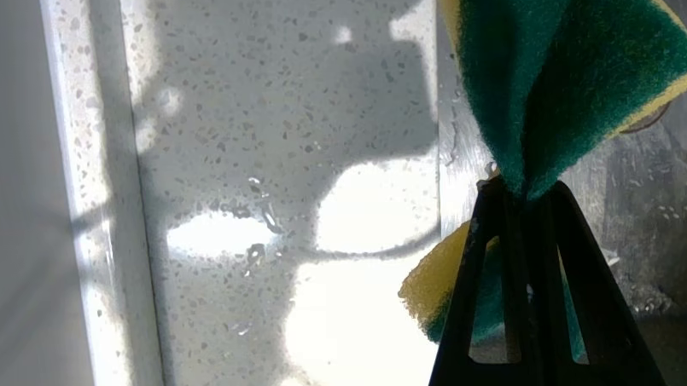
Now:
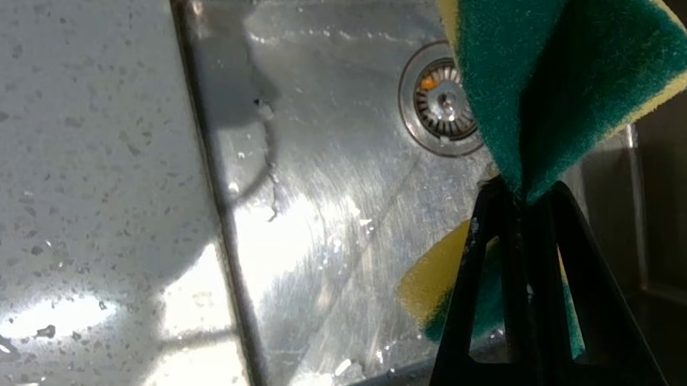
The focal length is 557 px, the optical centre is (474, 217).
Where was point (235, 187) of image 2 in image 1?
hidden
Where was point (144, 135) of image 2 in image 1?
[401, 68]
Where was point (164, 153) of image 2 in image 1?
[413, 86]
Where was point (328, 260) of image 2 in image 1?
hidden
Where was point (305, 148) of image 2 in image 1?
hidden
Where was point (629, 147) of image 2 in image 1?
out of view
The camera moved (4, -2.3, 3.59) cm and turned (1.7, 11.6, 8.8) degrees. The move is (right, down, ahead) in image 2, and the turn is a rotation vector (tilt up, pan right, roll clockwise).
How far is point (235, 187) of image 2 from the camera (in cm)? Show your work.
Match in image 1: hidden, so can't triangulate
Estimated depth ≈ 45.5 cm
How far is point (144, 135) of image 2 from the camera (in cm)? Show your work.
Match in image 1: (401, 68)
Lens distortion: small
Without the rotation = (401, 68) rotated by (-1.7, -11.6, -8.8) degrees = (261, 101)
Disparity in x = 261 - 144 = 117 px
Pixels from centre = 261 - 474 = -213 px
Depth = (focal length × move right - pixels from centre × move ahead) / disparity = (557 × 4 - (-213) × 3.59) / 117 = (2228 - (-764.67)) / 117 = 2992.67 / 117 = 25.6 cm
